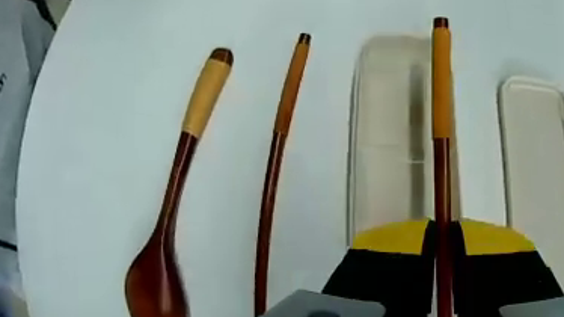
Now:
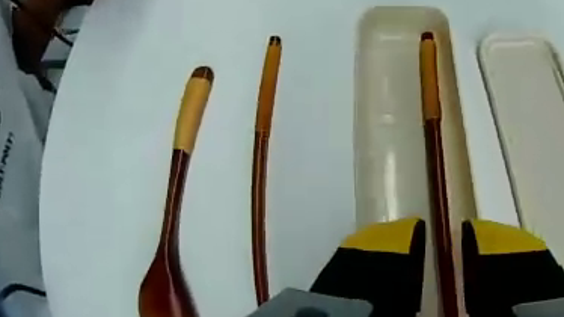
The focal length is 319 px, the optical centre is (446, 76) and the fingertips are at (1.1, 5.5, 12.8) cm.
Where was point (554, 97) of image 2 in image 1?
[558, 147]
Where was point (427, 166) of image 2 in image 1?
[434, 187]
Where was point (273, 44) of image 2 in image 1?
[303, 42]
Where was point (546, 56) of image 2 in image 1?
[558, 105]
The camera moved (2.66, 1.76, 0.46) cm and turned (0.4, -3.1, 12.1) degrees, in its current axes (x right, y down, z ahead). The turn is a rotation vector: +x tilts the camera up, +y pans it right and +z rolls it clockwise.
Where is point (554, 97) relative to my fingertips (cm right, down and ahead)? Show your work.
Match in image 1: (558, 147)
Lens distortion: too large to triangulate
Depth by eye ≈ 19.2 cm
Right of the camera ≈ 6.8 cm
Down from the camera ≈ 1.3 cm
Offset = (right, down, depth) − fingertips = (6.8, 1.3, 19.2) − (1.1, 5.5, 12.8) = (5.7, -4.2, 6.4) cm
Between the fingers? no
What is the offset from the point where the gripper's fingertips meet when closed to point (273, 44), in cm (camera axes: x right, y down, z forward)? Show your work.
Match in image 1: (303, 42)
Lens distortion: too large to triangulate
Depth by eye ≈ 17.0 cm
Right of the camera ≈ -10.3 cm
Down from the camera ≈ -1.9 cm
Offset = (right, down, depth) − fingertips = (-10.3, -1.9, 17.0) − (1.1, 5.5, 12.8) = (-11.4, -7.4, 4.2) cm
Between the fingers? no
